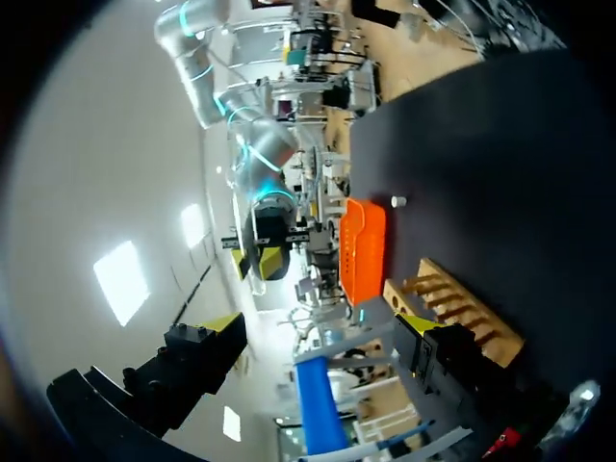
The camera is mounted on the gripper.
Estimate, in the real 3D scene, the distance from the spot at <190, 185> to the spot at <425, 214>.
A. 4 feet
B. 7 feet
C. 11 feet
C. 11 feet
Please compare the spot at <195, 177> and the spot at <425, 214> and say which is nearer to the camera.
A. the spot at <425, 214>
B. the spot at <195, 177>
A. the spot at <425, 214>
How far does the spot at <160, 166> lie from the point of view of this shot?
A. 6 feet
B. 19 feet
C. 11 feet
A. 6 feet
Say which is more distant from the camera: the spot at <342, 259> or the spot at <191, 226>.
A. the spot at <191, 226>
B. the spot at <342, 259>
A. the spot at <191, 226>
